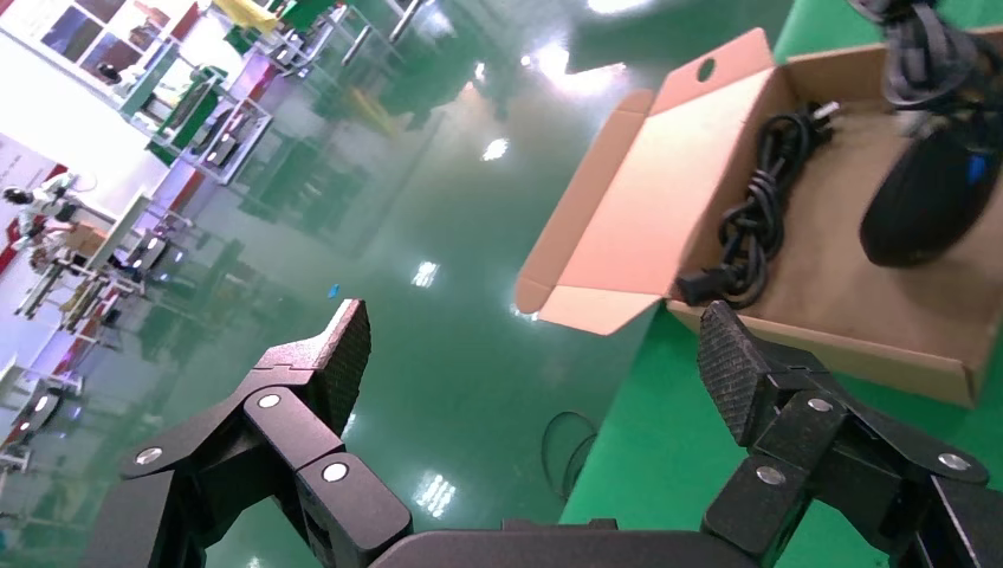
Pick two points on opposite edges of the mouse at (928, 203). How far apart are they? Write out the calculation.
Physical size ≈ 8.1 cm
Endpoints: (887, 266), (967, 146)
Size in pixels = √((967 − 887)² + (266 − 146)²) = 144 px
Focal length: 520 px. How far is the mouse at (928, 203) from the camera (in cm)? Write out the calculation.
Depth = focal length × physical size ÷ size in pixels = 520 × 8.1 ÷ 144 = 29.2 cm
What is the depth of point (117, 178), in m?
5.344
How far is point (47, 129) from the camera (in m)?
4.964
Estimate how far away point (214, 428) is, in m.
0.100
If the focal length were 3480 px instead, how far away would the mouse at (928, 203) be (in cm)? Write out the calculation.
Depth = focal length × physical size ÷ size in pixels = 3480 × 8.1 ÷ 144 = 195.8 cm
